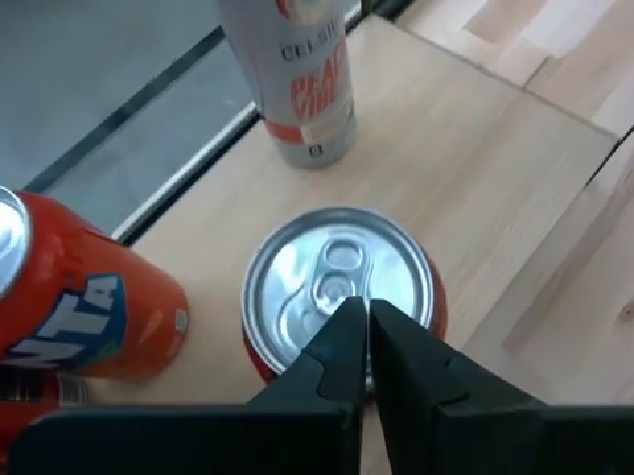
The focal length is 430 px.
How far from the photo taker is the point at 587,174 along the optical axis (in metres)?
0.249

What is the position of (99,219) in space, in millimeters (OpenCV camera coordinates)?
(-689, -57, 1370)

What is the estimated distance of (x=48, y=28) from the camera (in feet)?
5.857

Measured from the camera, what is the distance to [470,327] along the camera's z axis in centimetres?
22.7

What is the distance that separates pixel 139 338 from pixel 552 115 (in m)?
0.273

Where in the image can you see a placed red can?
(342,293)

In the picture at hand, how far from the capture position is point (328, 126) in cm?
24.3

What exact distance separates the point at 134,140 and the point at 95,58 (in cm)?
47.0

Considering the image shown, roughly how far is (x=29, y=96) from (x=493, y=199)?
6.267ft

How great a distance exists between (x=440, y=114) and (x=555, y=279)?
13.1 centimetres

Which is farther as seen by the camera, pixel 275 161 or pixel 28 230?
pixel 275 161

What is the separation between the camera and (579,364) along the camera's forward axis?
25.1 centimetres

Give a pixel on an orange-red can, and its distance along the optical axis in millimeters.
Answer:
(27, 304), 144 millimeters

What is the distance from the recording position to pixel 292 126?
0.237 meters

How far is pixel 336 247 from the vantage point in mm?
126

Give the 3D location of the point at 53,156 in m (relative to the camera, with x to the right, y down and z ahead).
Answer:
(-0.921, -0.284, 1.511)

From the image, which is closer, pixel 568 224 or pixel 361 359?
pixel 361 359

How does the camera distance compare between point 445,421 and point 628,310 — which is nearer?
point 445,421

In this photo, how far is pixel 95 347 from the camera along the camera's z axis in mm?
179
